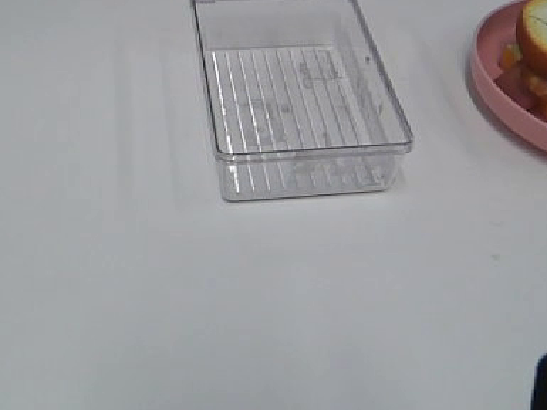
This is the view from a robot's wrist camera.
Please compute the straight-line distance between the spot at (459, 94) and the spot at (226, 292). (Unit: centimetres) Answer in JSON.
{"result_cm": 27.6}
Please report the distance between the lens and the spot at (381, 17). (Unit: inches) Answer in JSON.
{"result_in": 25.5}
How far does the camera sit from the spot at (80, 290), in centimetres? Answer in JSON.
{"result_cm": 42.6}
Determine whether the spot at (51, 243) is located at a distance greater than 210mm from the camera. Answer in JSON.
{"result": true}
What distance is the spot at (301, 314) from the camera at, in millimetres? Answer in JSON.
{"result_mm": 427}
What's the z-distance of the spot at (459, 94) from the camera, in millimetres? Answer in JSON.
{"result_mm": 583}
